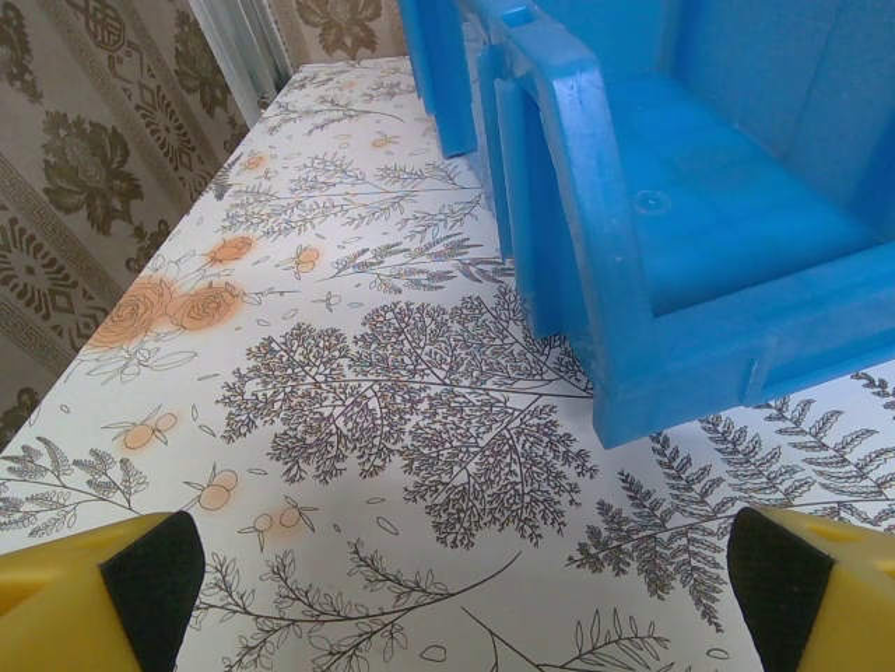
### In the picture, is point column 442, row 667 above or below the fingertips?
below

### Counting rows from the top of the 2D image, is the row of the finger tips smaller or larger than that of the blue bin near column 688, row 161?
larger

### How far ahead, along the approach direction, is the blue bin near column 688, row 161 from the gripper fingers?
199 millimetres

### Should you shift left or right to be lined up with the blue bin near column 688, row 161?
right

